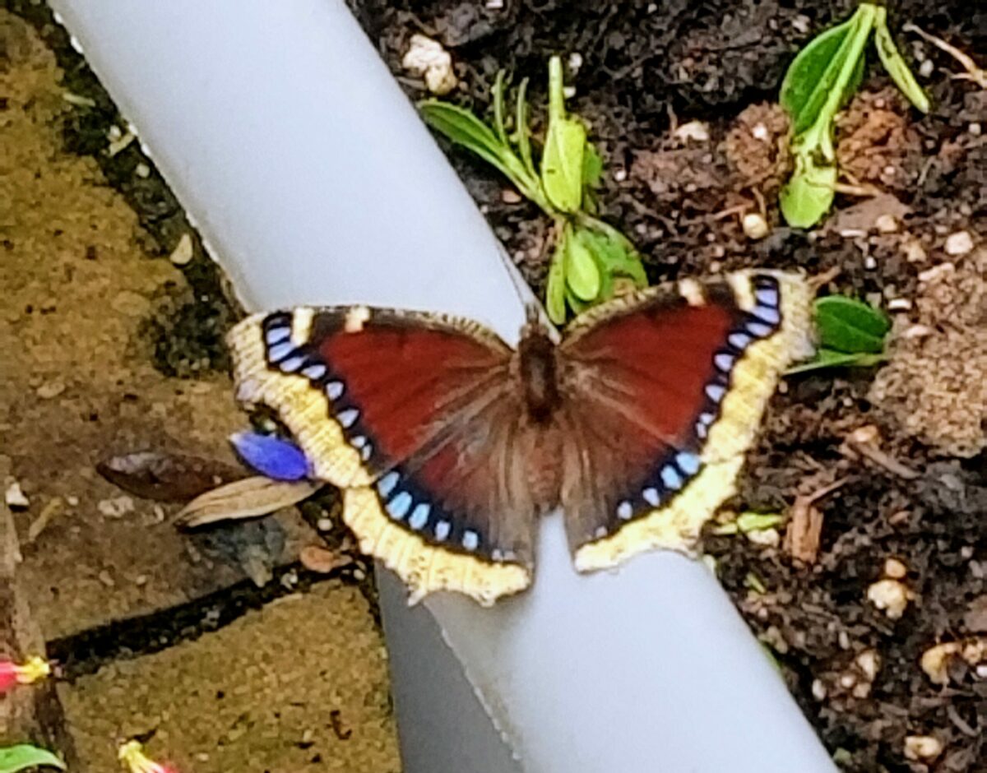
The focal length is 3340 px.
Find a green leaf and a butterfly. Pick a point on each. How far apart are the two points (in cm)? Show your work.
Green leaf: pixel (562, 149), depth ~ 47.6 cm
Butterfly: pixel (528, 419), depth ~ 43.6 cm
Difference across the image ~ 3.8 cm
Depth difference = 47.6 - 43.6 = 4.0 cm
Straight-line distance = sqrt(difference across the image**2 + depth difference**2) = sqrt(3.8**2 + 4.0**2) = 5.5 cm
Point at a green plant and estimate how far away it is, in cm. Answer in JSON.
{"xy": [551, 188], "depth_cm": 47.6}
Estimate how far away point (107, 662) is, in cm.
56.8
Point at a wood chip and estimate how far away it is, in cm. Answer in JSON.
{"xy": [806, 525], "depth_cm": 45.9}
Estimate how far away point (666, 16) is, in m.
0.496
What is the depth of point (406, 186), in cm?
40.9
